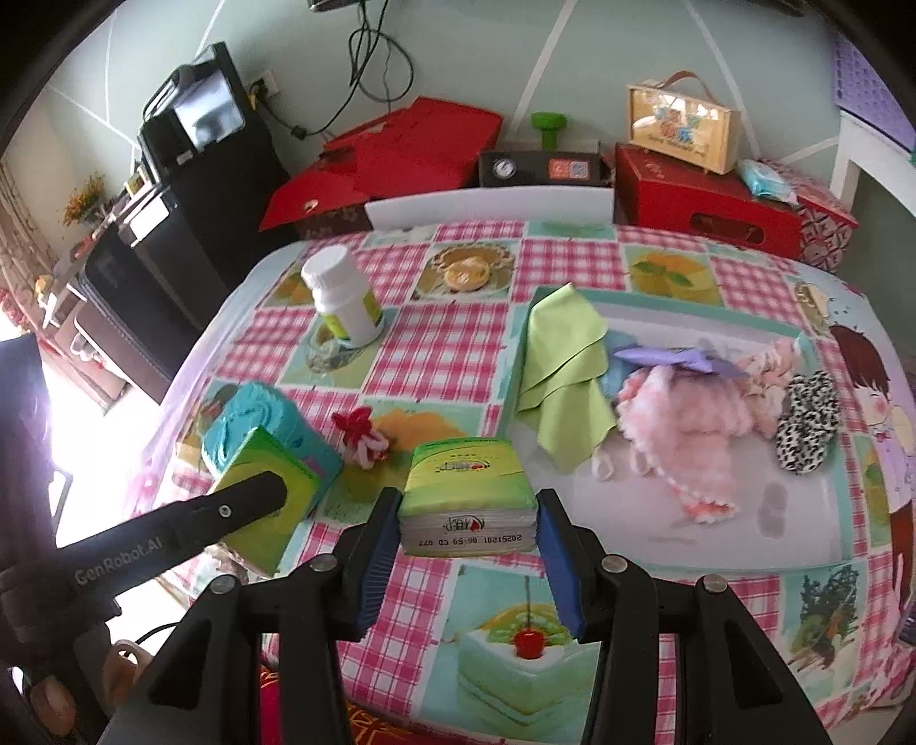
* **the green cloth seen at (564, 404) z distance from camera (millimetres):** 243
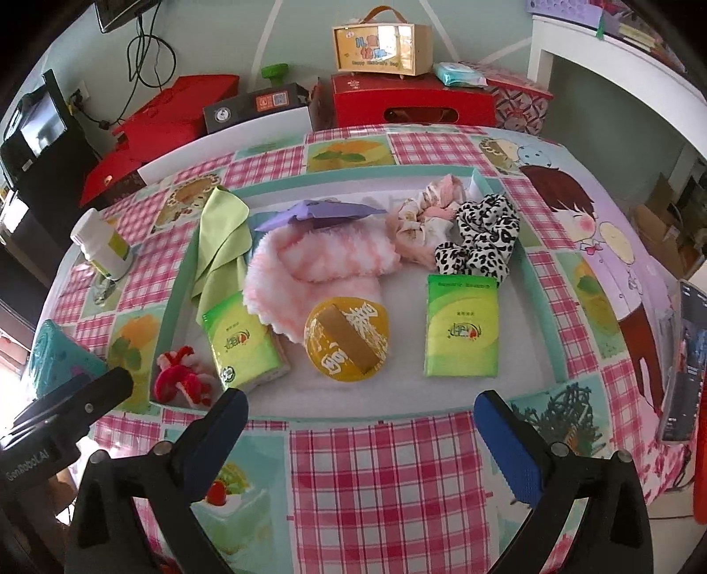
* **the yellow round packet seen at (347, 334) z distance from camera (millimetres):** 153
